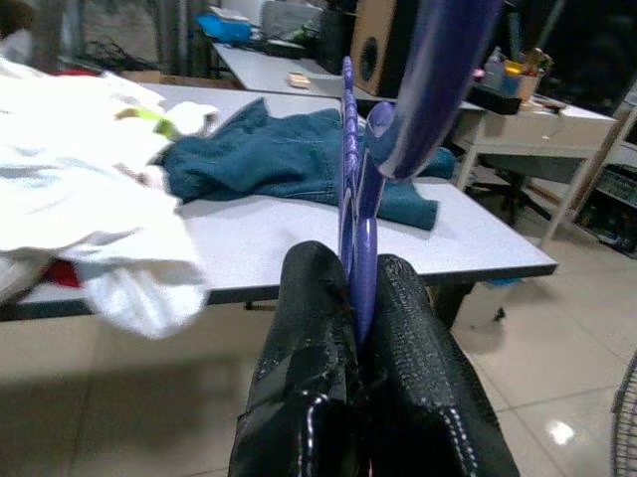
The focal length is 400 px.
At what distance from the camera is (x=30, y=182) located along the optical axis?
0.305 metres

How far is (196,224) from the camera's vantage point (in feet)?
1.338

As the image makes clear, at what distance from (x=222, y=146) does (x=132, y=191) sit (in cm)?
23.3

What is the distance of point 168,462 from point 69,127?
799 millimetres

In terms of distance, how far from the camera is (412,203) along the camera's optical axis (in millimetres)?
472

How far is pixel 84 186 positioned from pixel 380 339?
0.986 ft

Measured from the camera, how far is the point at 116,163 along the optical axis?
1.073 ft

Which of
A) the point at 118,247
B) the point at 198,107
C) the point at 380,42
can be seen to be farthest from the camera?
the point at 380,42

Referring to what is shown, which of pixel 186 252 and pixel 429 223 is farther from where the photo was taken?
pixel 429 223

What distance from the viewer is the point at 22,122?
36.6 centimetres

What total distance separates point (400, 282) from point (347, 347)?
0.021 meters

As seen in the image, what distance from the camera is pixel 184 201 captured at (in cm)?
44.1

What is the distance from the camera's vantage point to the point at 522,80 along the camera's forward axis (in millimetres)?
1192

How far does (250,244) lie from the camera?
0.388 m

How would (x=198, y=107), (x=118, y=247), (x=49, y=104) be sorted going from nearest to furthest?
(x=118, y=247) → (x=49, y=104) → (x=198, y=107)

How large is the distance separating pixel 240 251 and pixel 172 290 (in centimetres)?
8.8

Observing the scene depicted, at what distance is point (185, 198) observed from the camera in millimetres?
434

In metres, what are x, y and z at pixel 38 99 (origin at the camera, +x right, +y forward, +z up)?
(-0.285, 0.413, 0.141)

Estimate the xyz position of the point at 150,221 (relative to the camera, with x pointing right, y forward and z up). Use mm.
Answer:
(-121, 293, 12)

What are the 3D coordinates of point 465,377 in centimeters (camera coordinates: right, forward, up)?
(2.2, 6.1, -2.1)

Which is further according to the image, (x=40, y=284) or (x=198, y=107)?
(x=198, y=107)
